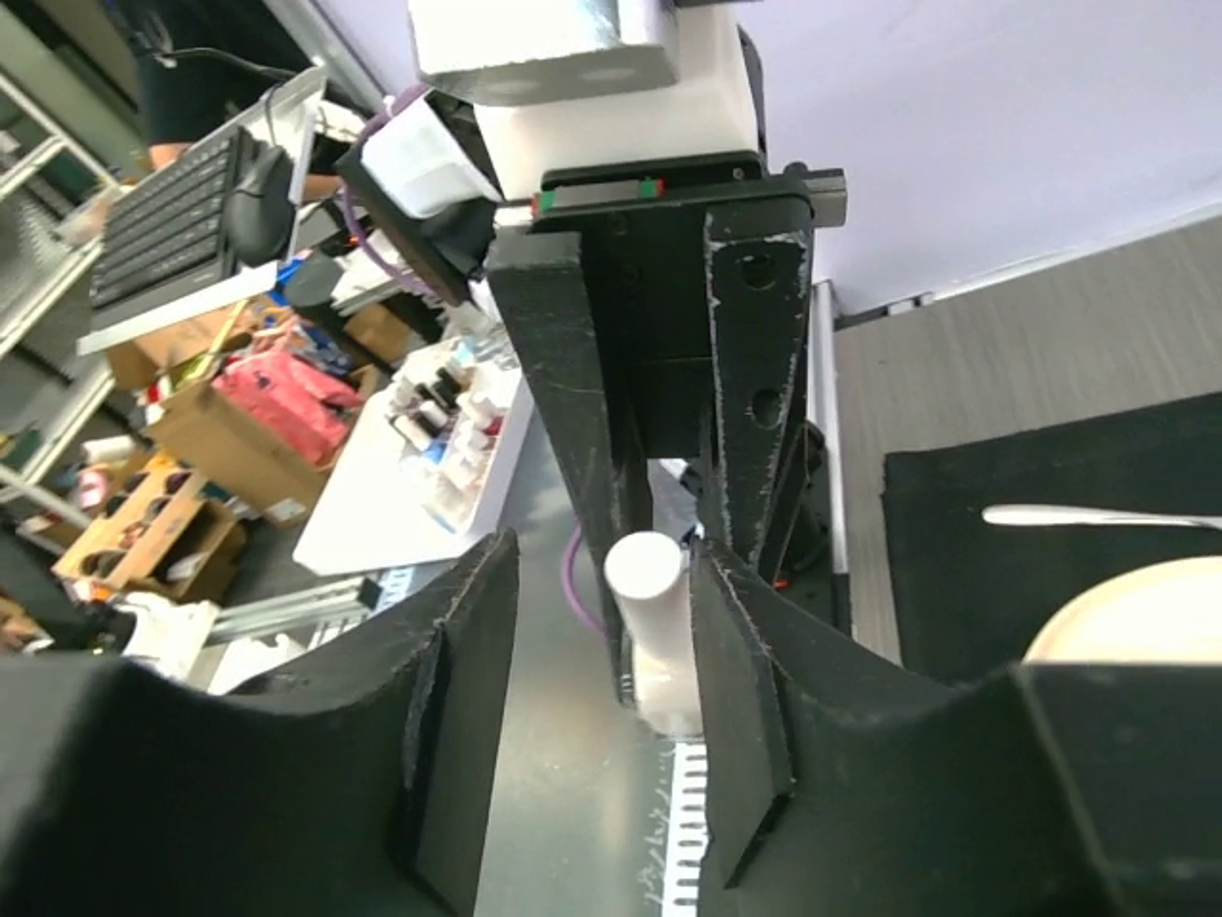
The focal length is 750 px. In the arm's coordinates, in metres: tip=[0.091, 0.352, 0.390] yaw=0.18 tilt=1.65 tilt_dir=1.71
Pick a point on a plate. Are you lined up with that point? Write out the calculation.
Plate: pixel (1156, 612)
Going straight down, the gripper lands at: (613, 563)
Gap right in the image ≈ 0.158 m
Gap up in the image ≈ 0.142 m, after correcting for the viewing angle (in raw pixels, the point is below the landing spot)
Image right, in the arm's axes = (cos(yaw), sin(yaw)) = (cos(0.18), sin(0.18)) = (0.984, 0.179)
Image up, in the arm's axes = (-sin(yaw), cos(yaw)) = (-0.179, 0.984)
Move = gap right × image right + gap up × image up = 0.158 × (0.984, 0.179) + 0.142 × (-0.179, 0.984) = (0.130, 0.168) m
Target = tip + move = (0.091, 0.352) + (0.130, 0.168) = (0.221, 0.520) m
Distance to move = √(0.130² + 0.168²) = 0.212 m
Lined up (within 0.02 m)? 0.212 ≥ 0.02, so no
